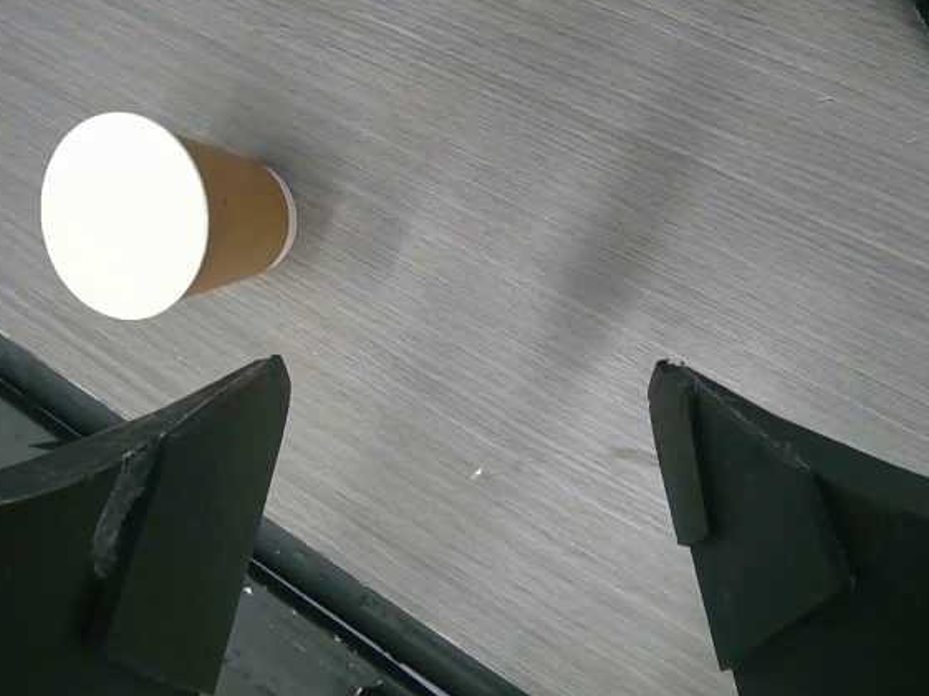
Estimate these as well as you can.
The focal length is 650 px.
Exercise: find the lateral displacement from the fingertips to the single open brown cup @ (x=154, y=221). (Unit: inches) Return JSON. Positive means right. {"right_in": -5.3}
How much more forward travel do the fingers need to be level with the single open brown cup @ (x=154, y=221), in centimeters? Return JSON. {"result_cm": 11.7}
